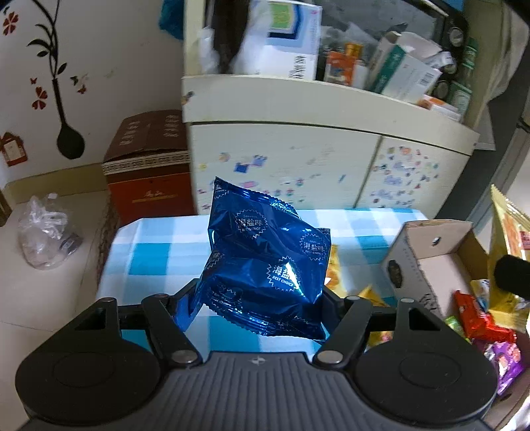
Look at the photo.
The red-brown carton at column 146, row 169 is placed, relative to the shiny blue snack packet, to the left in this shot.
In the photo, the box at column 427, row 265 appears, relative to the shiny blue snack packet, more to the right.
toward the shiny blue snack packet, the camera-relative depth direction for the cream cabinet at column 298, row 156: closer
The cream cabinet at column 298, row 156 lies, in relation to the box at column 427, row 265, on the left side of it in the image.
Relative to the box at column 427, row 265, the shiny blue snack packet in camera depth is closer.
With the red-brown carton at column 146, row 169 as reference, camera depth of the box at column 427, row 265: closer.
